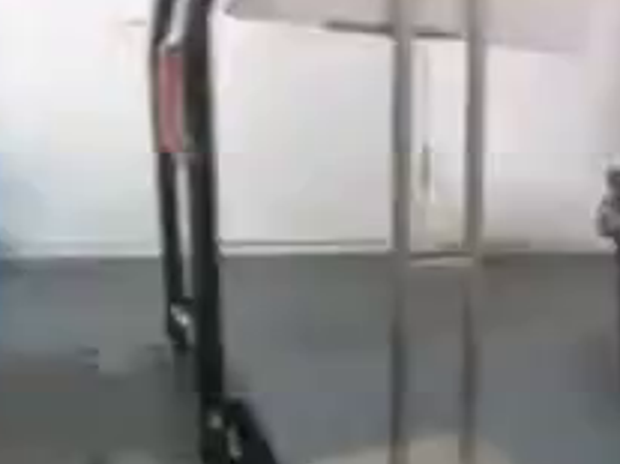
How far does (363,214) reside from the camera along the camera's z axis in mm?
2768

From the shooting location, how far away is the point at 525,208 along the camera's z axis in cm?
271.3

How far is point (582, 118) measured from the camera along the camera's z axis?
105.21 inches

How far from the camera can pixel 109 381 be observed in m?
1.286

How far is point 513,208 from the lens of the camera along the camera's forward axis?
8.906 ft

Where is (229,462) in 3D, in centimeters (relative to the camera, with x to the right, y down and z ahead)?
(-7.5, 22.8, 99.3)

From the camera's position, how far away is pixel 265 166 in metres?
2.744

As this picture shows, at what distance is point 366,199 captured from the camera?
9.052ft

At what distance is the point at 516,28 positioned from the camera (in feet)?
4.509

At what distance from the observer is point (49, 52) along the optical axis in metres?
2.765
